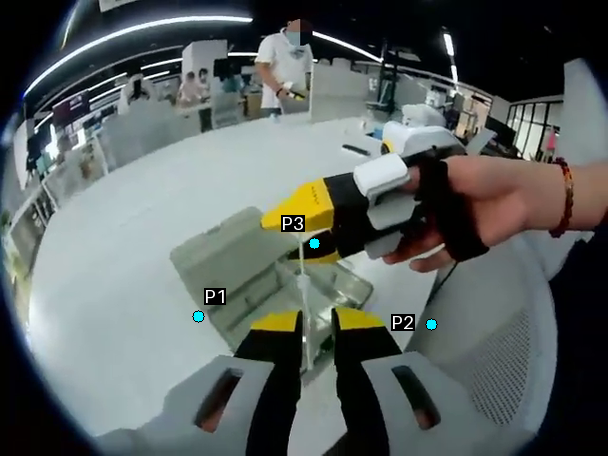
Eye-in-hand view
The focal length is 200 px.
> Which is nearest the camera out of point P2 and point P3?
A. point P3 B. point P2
A
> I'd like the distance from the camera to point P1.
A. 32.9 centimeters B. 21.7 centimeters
B
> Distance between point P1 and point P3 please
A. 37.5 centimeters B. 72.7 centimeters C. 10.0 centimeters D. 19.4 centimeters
D
